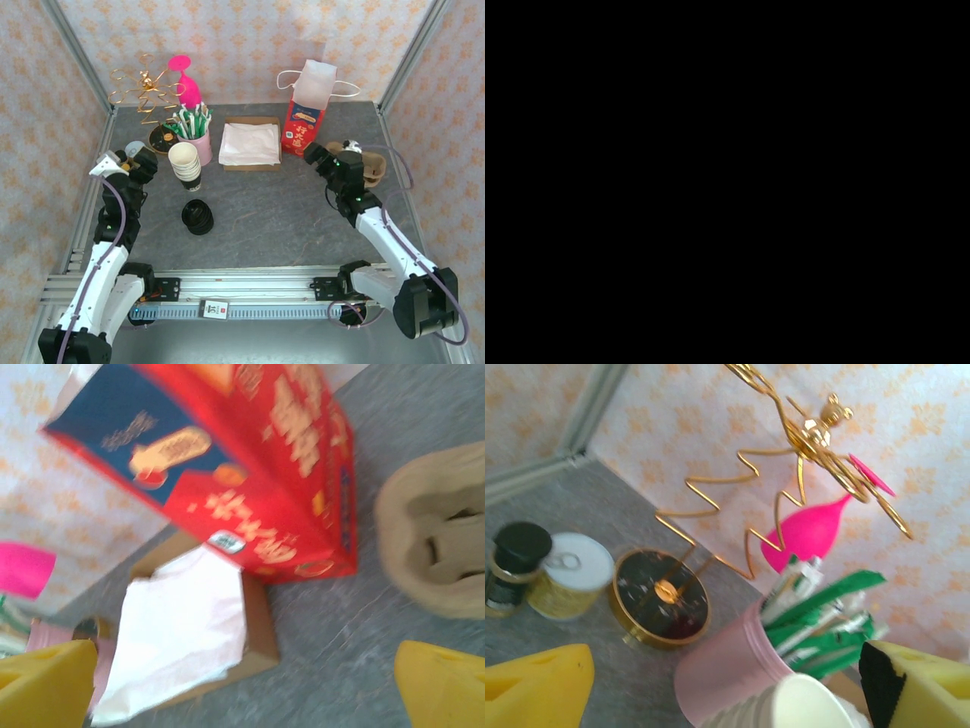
Operator: How far ahead, along the approach direction, is the red paper bag located at (250, 462) from the gripper fingers?
Robot: 114 mm
Operator: What is the two-direction offset between the gripper axis and the red paper bag located at (250, 462)?
Robot: 3 mm right / 38 mm up
